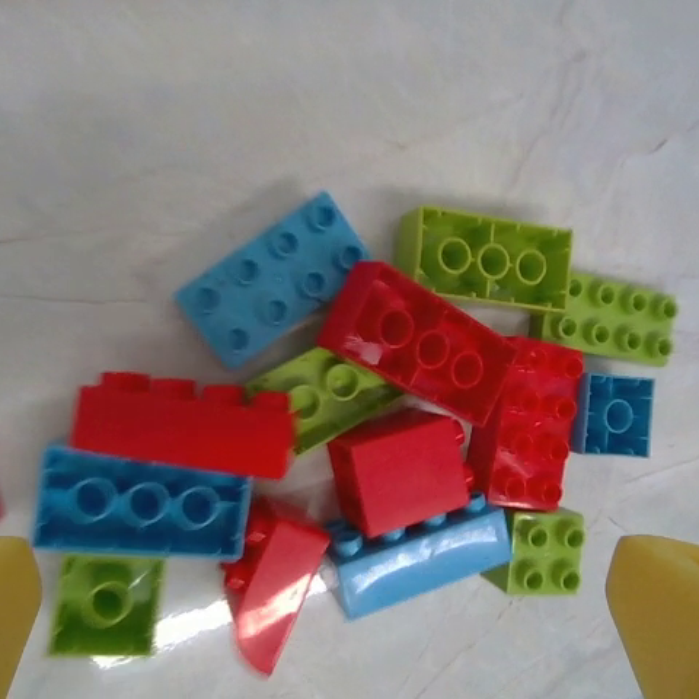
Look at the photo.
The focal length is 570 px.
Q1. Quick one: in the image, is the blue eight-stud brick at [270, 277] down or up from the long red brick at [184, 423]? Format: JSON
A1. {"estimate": "up"}

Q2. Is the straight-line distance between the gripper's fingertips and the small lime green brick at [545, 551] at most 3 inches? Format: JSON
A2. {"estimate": false}

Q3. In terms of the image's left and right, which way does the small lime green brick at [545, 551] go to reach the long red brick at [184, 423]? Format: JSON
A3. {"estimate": "left"}

